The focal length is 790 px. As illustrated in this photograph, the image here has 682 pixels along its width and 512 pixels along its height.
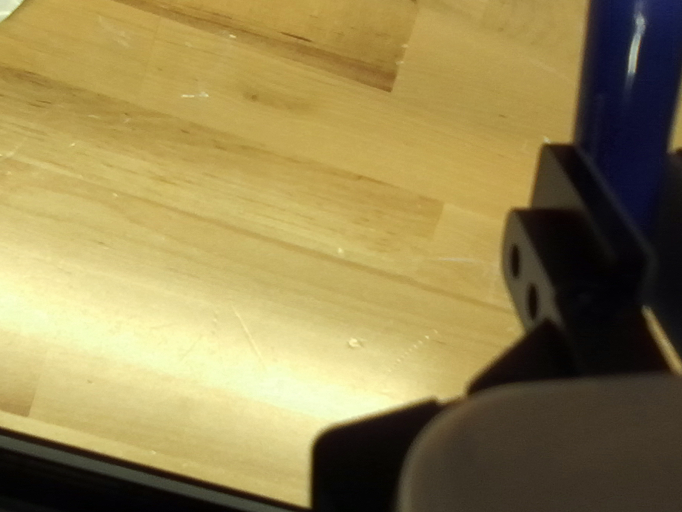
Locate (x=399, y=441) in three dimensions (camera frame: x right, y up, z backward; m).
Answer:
(0.007, -0.023, -0.097)

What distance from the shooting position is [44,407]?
32.9 centimetres

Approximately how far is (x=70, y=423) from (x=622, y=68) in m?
0.27

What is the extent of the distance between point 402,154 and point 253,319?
9.2 centimetres

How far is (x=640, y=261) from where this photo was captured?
11.9 centimetres

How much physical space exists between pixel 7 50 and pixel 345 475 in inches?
10.06

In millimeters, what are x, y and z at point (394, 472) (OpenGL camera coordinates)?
(6, -25, -93)

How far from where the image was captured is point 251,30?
30.0 cm

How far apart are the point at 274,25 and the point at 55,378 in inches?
6.74

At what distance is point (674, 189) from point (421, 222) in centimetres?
18.9

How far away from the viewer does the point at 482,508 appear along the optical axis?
0.227 ft

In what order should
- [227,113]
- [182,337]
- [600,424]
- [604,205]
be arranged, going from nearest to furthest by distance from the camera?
[600,424]
[604,205]
[227,113]
[182,337]

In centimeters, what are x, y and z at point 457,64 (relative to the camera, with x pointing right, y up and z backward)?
(4.6, 7.6, -31.2)

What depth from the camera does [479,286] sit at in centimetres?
33.7

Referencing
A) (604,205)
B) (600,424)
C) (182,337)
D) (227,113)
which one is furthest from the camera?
(182,337)

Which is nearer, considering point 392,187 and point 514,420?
point 514,420

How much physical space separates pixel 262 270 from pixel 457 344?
9.0 centimetres

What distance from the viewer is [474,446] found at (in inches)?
2.93

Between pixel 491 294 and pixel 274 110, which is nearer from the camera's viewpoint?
pixel 274 110

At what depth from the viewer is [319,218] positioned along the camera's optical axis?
322 mm

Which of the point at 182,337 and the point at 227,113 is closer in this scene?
the point at 227,113

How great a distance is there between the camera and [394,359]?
1.120 feet

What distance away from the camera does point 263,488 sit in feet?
1.15
